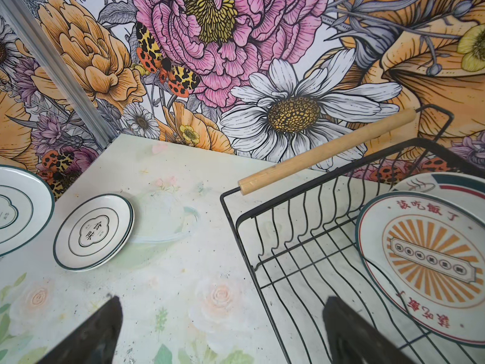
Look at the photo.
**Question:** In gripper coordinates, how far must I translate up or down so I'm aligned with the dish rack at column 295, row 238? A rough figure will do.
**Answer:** Shift 0.17 m down.

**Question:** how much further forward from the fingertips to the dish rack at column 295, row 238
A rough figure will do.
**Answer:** Something like 0.26 m.

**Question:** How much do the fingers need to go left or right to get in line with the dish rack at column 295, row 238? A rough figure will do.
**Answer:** 0.15 m to the right.

